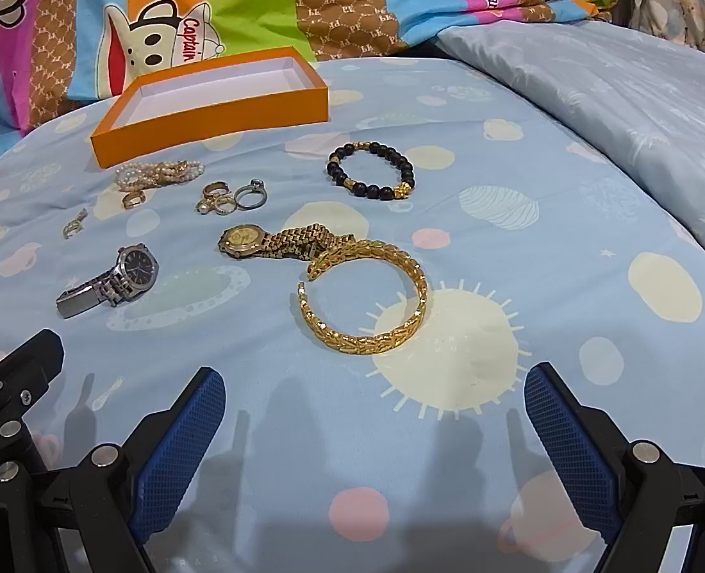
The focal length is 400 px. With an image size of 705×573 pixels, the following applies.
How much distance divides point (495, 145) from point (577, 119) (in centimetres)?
10.0

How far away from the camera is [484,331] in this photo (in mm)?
162

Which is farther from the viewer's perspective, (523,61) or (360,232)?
(523,61)

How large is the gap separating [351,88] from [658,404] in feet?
1.25

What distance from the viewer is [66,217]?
23.7 cm

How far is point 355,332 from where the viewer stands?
6.49 inches

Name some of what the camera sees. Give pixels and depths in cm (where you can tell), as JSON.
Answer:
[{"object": "empty orange box", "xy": [211, 109], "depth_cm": 27.7}, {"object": "pale blue quilt", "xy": [695, 141], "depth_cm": 24.6}, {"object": "gold watch", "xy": [278, 241], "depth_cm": 20.1}, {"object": "black bead bracelet", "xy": [371, 170]}, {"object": "silver watch", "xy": [111, 282], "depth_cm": 17.7}, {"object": "gold bangle", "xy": [364, 298]}]

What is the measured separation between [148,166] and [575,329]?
0.936 ft

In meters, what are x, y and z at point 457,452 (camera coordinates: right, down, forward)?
(0.036, 0.058, 0.128)

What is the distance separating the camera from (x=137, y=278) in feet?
0.60

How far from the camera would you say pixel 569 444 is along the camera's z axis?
8.1 cm

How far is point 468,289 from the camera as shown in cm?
17.9

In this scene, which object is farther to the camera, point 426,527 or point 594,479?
point 426,527

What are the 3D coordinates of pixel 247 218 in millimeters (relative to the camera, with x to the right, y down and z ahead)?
(-61, -39, 223)

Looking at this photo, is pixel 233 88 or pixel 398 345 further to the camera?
pixel 233 88

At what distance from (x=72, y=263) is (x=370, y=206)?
190mm

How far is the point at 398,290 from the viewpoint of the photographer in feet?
0.59

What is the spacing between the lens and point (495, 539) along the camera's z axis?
0.10 m
